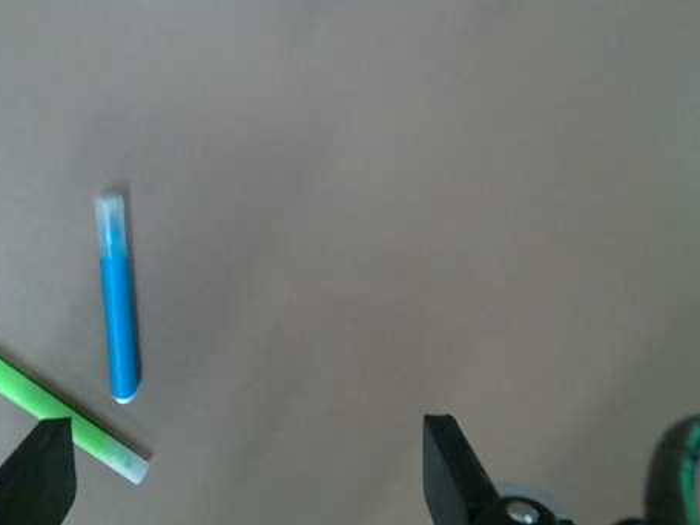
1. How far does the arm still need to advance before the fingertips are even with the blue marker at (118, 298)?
Roughly 18 cm ahead of the tips.
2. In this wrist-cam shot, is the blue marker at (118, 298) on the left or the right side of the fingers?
The answer is left.
